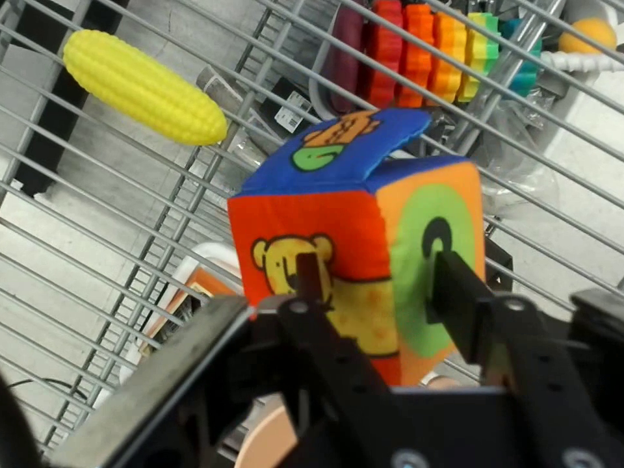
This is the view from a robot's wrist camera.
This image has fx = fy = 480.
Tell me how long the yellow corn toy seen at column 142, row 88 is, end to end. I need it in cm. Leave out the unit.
8.9
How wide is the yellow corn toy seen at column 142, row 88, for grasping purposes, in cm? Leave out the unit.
3.1
